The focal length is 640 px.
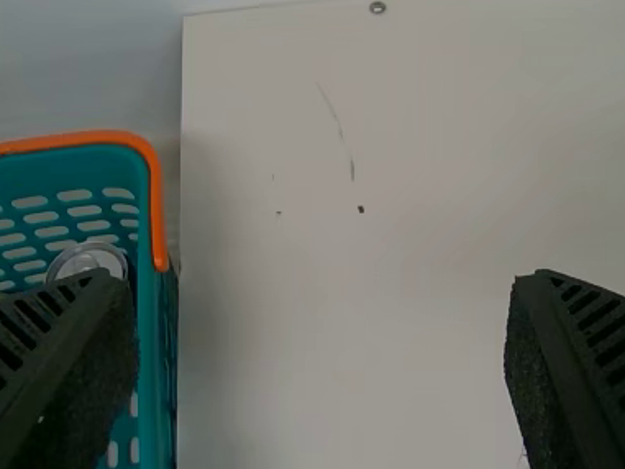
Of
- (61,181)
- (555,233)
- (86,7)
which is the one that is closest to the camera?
(555,233)

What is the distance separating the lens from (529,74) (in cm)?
49.5

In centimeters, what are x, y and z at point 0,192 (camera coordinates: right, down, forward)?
(-22.3, -3.0, 47.6)

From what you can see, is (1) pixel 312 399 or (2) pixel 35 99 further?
(2) pixel 35 99

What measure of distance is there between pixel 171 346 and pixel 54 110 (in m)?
0.356

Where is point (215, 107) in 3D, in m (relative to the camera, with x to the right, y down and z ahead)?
(-0.075, -0.099, 0.507)

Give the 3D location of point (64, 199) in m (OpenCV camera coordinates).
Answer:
(-0.182, -0.026, 0.486)

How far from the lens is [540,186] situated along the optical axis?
0.442 metres

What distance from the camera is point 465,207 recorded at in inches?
17.33

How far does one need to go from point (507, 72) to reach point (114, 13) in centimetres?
33.5

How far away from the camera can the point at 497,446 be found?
0.359 metres

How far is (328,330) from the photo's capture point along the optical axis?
15.98 inches

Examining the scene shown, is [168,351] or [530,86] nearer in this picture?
[168,351]

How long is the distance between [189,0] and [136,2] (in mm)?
43

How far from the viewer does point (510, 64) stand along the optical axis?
1.645 feet

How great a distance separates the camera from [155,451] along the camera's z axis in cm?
32.2

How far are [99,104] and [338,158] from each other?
0.295m

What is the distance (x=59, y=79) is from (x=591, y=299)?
0.604 meters

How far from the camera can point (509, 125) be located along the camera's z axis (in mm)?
472

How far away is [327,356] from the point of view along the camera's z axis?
0.397 meters

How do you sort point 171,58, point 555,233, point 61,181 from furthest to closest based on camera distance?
point 171,58 > point 61,181 > point 555,233

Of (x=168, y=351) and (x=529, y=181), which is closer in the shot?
(x=168, y=351)
